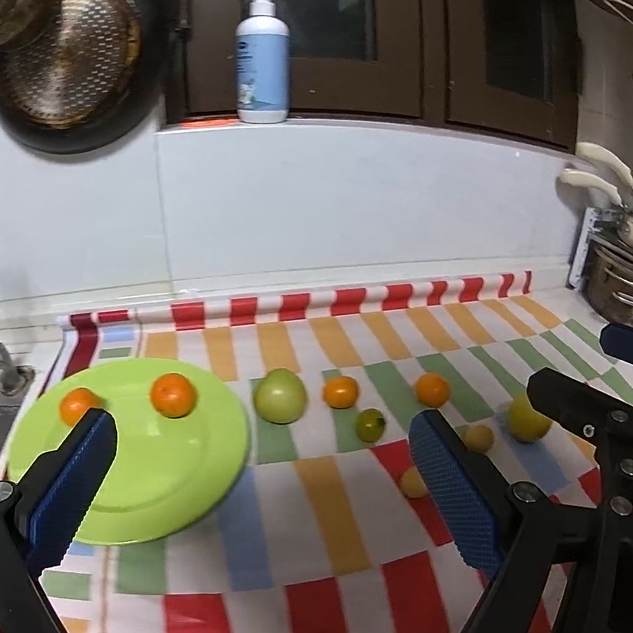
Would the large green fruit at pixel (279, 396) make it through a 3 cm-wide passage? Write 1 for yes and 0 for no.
0

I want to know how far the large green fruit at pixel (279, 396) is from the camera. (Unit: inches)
12.7 in.

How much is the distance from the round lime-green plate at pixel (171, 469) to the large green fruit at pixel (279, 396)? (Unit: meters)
0.111 m.

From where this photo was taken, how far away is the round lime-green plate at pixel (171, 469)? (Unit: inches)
11.4 in.

